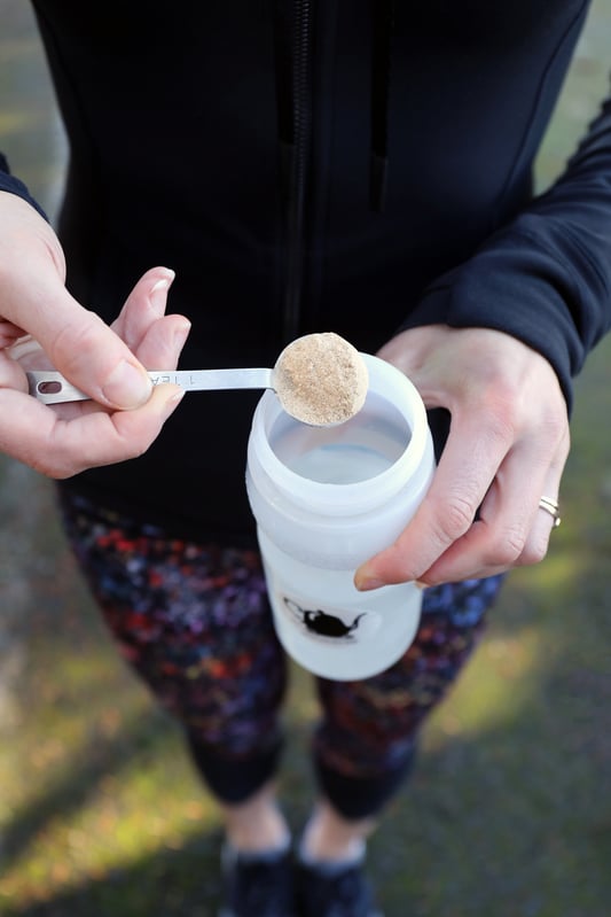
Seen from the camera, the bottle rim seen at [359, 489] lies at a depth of 0.483 m.
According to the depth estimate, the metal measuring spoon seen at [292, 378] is 0.486 m from the camera.
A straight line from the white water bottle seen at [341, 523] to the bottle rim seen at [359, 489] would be 0.015 m long.
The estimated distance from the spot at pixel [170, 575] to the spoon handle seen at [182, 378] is 0.186 m.
